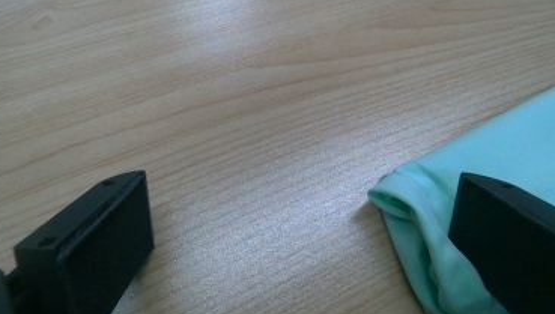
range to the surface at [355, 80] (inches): 5.2
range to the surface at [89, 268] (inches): 2.4
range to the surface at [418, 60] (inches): 5.4
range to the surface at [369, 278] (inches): 3.7
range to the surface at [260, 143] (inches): 4.5
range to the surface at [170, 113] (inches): 4.7
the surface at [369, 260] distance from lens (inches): 3.8
